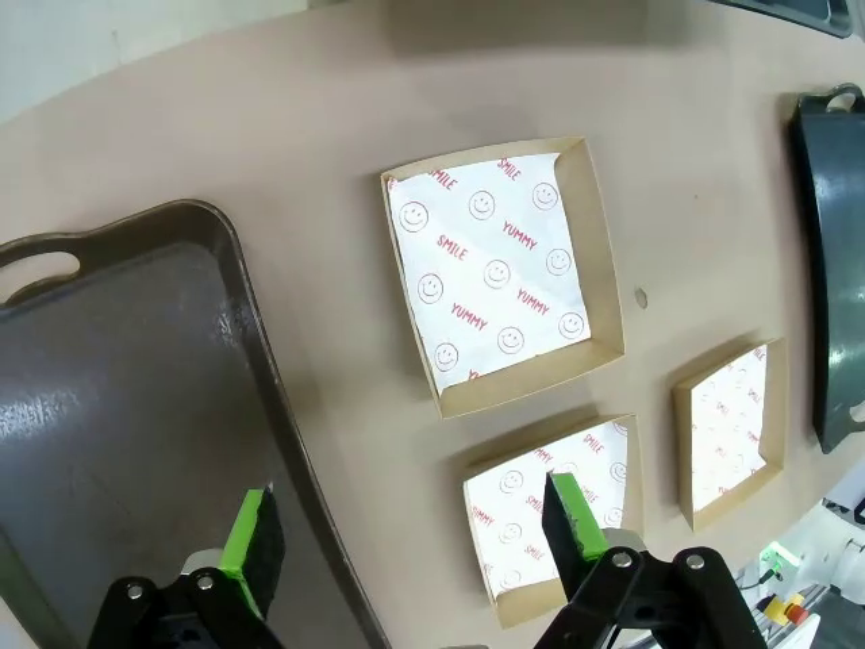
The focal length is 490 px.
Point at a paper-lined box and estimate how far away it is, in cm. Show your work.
Position in the image: (500, 237)
Edge pixels: (480, 149), (535, 391)
Size in the image = sqrt((535 - 480)^2 + (391 - 149)^2) = 248 px
True size ≈ 15.4 cm
Depth = focal length * true size / size in the image = 490 * 15.4 / 248 = 30.4 cm
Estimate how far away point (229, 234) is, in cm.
24.0
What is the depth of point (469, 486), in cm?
32.5
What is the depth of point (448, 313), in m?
0.303
